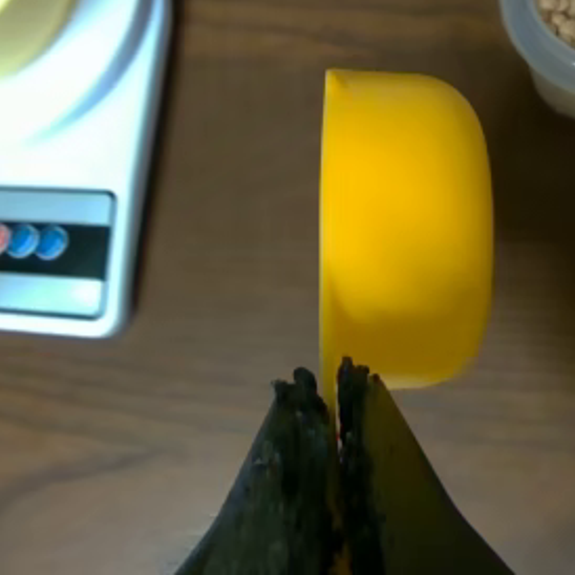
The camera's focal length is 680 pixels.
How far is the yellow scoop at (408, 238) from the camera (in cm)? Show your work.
Actual size: about 2.8 cm
Edges: (322, 238), (492, 238)
Size in pixels = 492 - 322 = 170 px
Depth = focal length * actual size / size in pixels = 680 * 2.8 / 170 = 11.2 cm
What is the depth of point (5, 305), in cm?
29.4
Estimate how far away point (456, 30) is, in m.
0.314
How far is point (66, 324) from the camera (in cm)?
28.8
